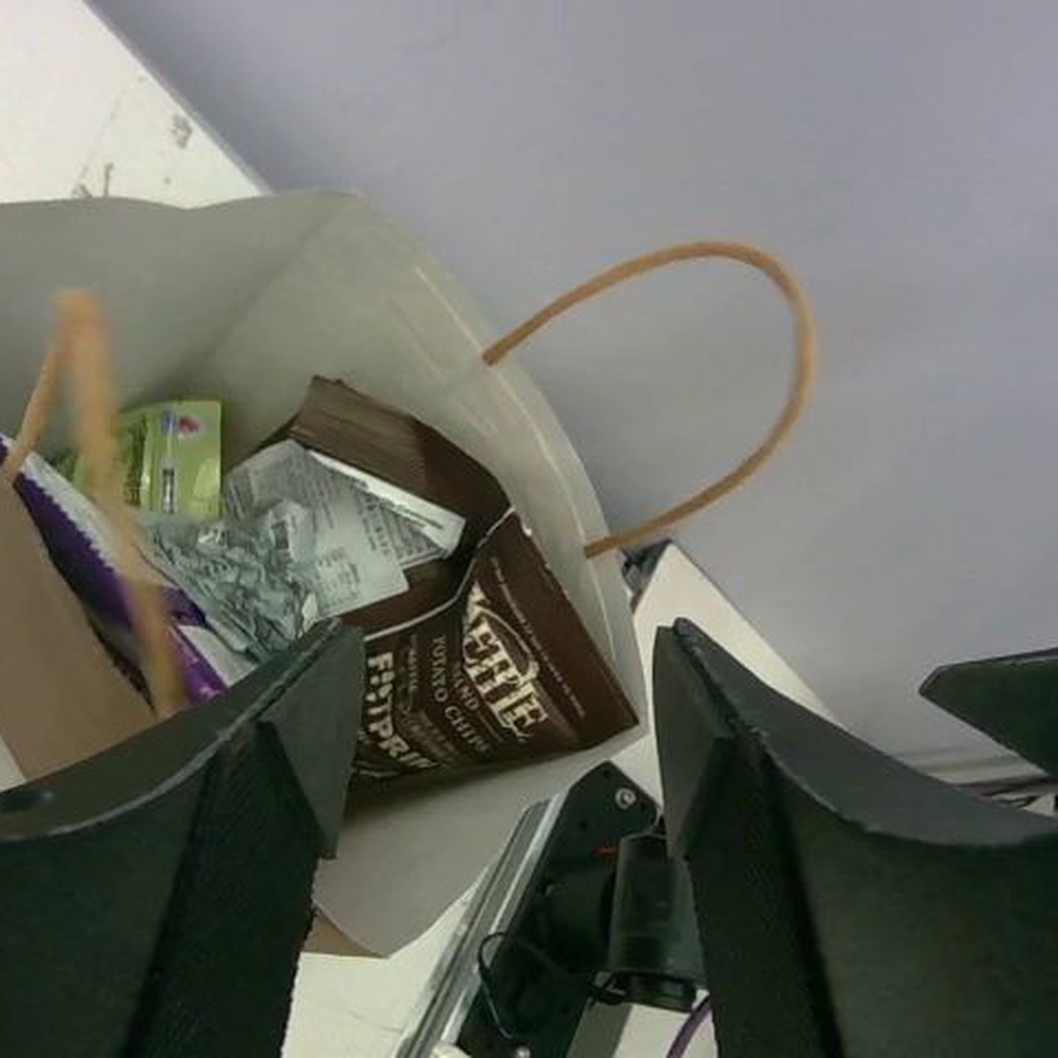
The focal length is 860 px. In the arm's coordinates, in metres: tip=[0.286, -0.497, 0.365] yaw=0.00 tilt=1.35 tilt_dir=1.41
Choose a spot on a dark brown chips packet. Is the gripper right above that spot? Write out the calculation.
Dark brown chips packet: pixel (486, 671)
Spot straight below the gripper: (70, 849)
Gap right in the image ≈ 0.076 m
Gap up in the image ≈ 0.044 m
Image right, in the arm's axes = (cos(yaw), sin(yaw)) = (cos(0.00), sin(0.00)) = (1.000, 0.000)
Image up, in the arm's axes = (-sin(yaw), cos(yaw)) = (0.000, 1.000)
Move = gap right × image right + gap up × image up = 0.076 × (1.000, 0.000) + 0.044 × (0.000, 1.000) = (0.076, 0.044) m
Target = tip + move = (0.286, -0.497) + (0.076, 0.044) = (0.362, -0.453) m
Distance to move = √(0.076² + 0.044²) = 0.088 m
Lined up (within 0.02 m)? 0.088 ≥ 0.02, so no
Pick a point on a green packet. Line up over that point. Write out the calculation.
Green packet: pixel (168, 441)
Spot straight below the gripper: (70, 849)
Gap right in the image ≈ -0.022 m (as if seen from straight overhead; perspective puts the point's pixel right of the landing spot)
Gap up in the image ≈ 0.144 m
Image right, in the arm's axes = (cos(yaw), sin(yaw)) = (cos(0.00), sin(0.00)) = (1.000, 0.000)
Image up, in the arm's axes = (-sin(yaw), cos(yaw)) = (0.000, 1.000)
Move = gap right × image right + gap up × image up = -0.022 × (1.000, 0.000) + 0.144 × (0.000, 1.000) = (-0.022, 0.144) m
Target = tip + move = (0.286, -0.497) + (-0.022, 0.144) = (0.264, -0.353) m
Distance to move = √((-0.022)² + 0.144²) = 0.146 m
Lined up before the move (within 0.02 m)? 0.146 ≥ 0.02, so no
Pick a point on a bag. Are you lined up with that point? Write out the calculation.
Bag: pixel (247, 298)
Spot straight below the gripper: (70, 849)
Gap right in the image ≈ -0.022 m (as if seen from straight overhead; perspective puts the point's pixel right of the landing spot)
Gap up in the image ≈ 0.162 m
Image right, in the arm's axes = (cos(yaw), sin(yaw)) = (cos(0.00), sin(0.00)) = (1.000, 0.000)
Image up, in the arm's axes = (-sin(yaw), cos(yaw)) = (0.000, 1.000)
Move = gap right × image right + gap up × image up = -0.022 × (1.000, 0.000) + 0.162 × (0.000, 1.000) = (-0.022, 0.162) m
Target = tip + move = (0.286, -0.497) + (-0.022, 0.162) = (0.264, -0.335) m
Distance to move = √((-0.022)² + 0.162²) = 0.163 m
Lined up (within 0.02 m)? 0.163 ≥ 0.02, so no
